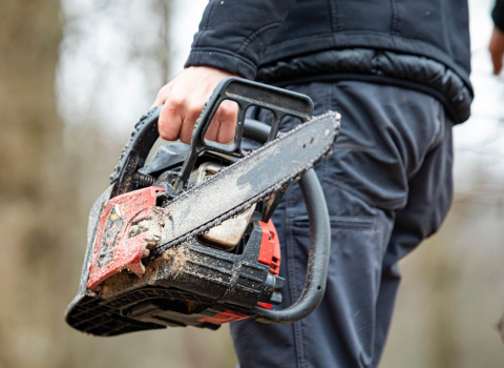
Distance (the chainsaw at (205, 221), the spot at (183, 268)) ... 55 mm
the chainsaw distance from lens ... 742 mm
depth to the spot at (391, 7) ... 931 mm
